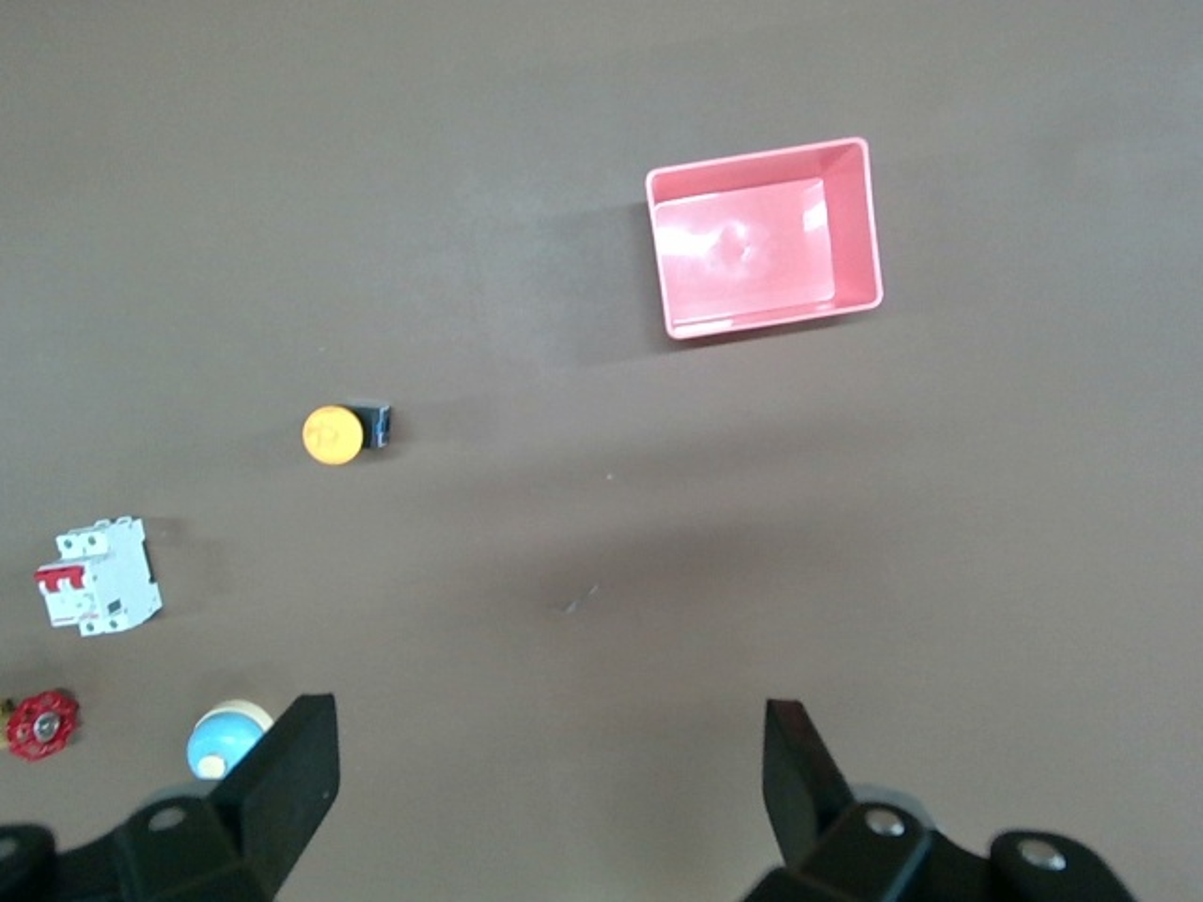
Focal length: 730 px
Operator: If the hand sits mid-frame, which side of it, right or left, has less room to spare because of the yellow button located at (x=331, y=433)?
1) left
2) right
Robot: 1
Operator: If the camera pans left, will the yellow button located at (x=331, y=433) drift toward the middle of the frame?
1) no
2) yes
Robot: 2
